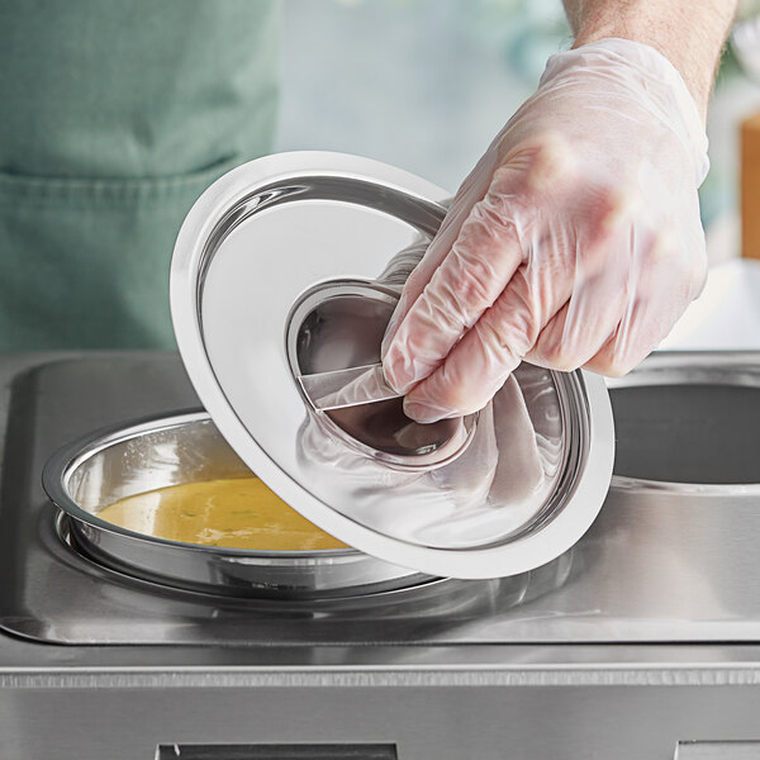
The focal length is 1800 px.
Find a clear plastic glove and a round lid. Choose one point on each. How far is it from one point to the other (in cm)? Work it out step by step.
Clear plastic glove: pixel (561, 237), depth: about 72.1 cm
Round lid: pixel (319, 373), depth: about 76.7 cm
Difference in the image plane: about 11.2 cm
Depth difference = 76.7 - 72.1 = 4.6 cm
Total distance = sqrt(difference in the image plane^2 + depth difference^2) = sqrt(11.2^2 + 4.6^2) = 12.1 cm
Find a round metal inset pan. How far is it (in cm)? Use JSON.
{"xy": [176, 560], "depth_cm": 70.5}
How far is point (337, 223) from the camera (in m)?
0.808
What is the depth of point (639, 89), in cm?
76.3
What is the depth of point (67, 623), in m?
0.689
